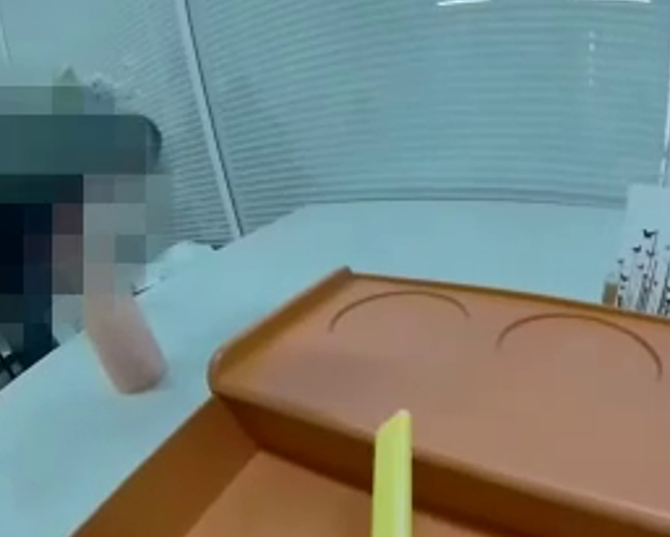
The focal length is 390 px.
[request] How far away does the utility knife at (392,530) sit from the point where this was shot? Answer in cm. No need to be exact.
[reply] Looks like 9 cm.
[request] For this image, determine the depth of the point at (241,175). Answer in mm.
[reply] I'd estimate 1187 mm.
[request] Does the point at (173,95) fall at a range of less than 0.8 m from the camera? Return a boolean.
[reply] False
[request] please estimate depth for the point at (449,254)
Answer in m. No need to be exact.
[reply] Close to 0.54 m.
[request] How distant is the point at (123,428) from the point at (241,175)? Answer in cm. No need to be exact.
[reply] Straight line: 97 cm.
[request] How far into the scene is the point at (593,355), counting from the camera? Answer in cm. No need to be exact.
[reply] 17 cm or so.
